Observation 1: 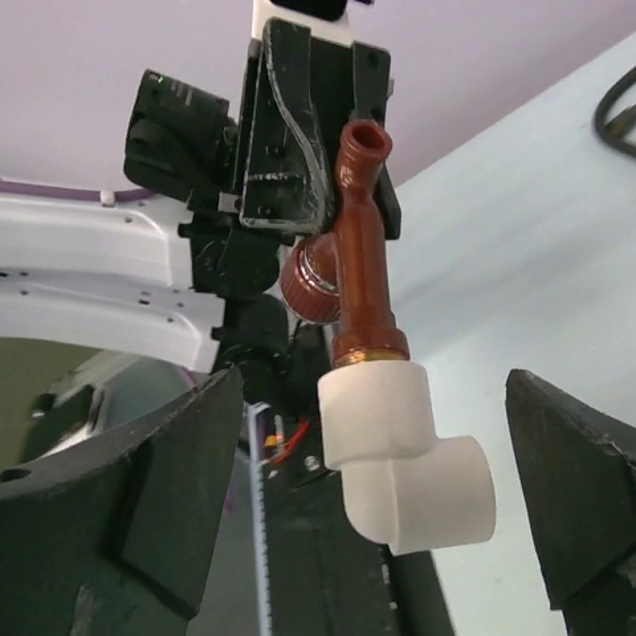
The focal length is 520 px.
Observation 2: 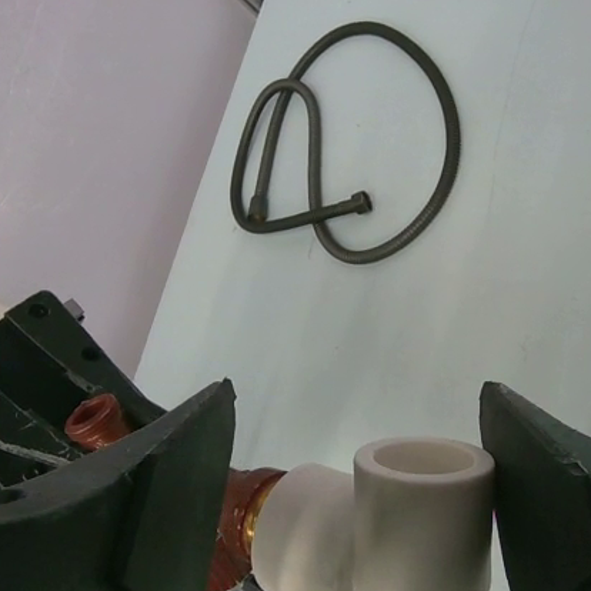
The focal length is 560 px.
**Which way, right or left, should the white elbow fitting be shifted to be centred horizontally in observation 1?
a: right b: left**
b

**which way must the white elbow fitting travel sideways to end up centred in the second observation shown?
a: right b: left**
b

